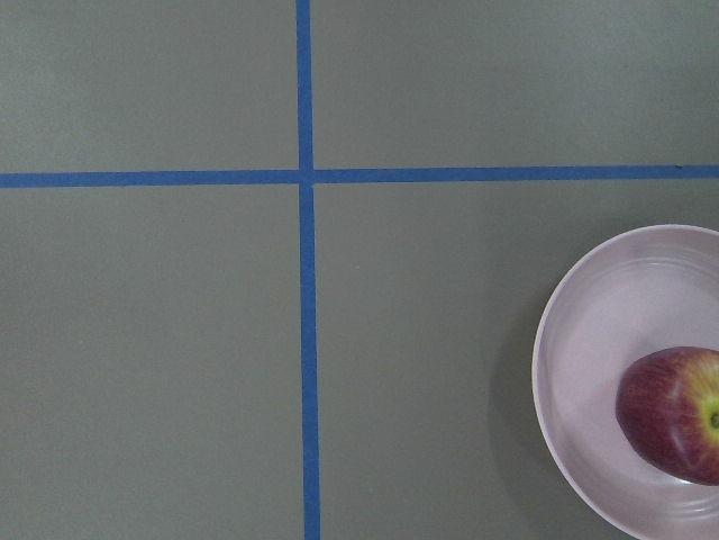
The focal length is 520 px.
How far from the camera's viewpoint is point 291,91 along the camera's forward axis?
37.9 cm

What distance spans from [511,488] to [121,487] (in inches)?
10.03

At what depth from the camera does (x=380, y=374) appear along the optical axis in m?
0.353

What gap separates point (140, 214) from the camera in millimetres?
362

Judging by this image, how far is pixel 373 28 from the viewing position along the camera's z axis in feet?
1.274

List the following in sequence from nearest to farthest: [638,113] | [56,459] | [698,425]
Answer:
1. [698,425]
2. [56,459]
3. [638,113]

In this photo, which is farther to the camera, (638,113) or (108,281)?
(638,113)

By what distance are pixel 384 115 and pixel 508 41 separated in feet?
0.365

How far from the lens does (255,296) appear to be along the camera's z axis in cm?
35.7

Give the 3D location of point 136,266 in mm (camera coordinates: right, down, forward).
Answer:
(-153, -4, 357)

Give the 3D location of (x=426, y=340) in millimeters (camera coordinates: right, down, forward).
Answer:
(46, 47, 357)

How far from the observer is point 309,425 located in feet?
1.136

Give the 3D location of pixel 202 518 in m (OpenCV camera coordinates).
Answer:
(-0.101, 0.158, 0.336)

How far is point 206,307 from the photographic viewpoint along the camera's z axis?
35.5 cm

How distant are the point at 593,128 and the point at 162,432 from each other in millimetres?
370

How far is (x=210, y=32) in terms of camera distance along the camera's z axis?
15.07 inches

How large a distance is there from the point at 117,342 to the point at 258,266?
0.107m

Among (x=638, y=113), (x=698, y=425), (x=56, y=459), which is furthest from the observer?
(x=638, y=113)

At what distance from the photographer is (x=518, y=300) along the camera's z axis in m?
0.364

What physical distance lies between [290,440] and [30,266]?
8.36 inches

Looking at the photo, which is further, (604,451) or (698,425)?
(604,451)

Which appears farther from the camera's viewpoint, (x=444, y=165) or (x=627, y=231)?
(x=444, y=165)

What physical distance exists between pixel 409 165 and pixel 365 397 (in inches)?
6.51
